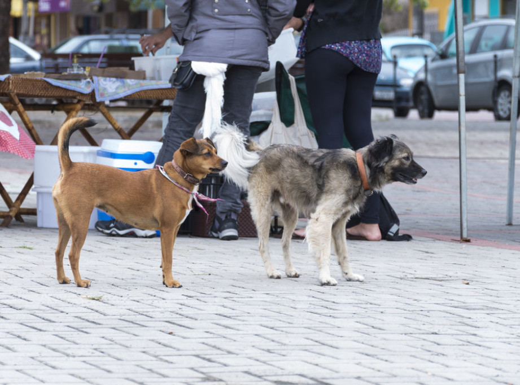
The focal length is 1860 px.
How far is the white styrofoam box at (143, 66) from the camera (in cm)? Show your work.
Endpoints: (146, 56), (146, 79)
Physical size ≈ 20.7 cm
Apparent size = 79 - 56 = 23 px
Depth = focal length · physical size / apparent size = 1860 · 20.7 / 23 = 1674.0 cm
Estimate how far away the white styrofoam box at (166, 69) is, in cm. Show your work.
Endpoints: (167, 55), (167, 81)
Physical size ≈ 23.7 cm
Apparent size = 81 - 55 = 26 px
Depth = focal length · physical size / apparent size = 1860 · 23.7 / 26 = 1695.5 cm
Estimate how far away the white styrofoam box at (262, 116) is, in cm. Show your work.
Endpoints: (250, 115), (272, 115)
Physical size ≈ 19.7 cm
Apparent size = 272 - 250 = 22 px
Depth = focal length · physical size / apparent size = 1860 · 19.7 / 22 = 1665.5 cm
